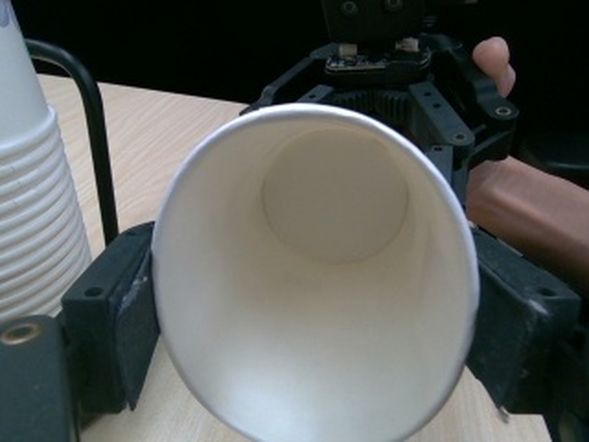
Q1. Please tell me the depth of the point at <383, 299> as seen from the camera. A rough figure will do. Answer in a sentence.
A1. I'd estimate 106 millimeters.

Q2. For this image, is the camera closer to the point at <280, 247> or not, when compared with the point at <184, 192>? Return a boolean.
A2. False

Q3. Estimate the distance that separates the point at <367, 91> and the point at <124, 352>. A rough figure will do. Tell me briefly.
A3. ~162 millimeters

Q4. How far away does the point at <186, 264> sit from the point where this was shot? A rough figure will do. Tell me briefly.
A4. 88 millimeters, roughly.

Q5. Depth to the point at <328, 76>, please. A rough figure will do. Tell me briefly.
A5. Maybe 197 millimeters.

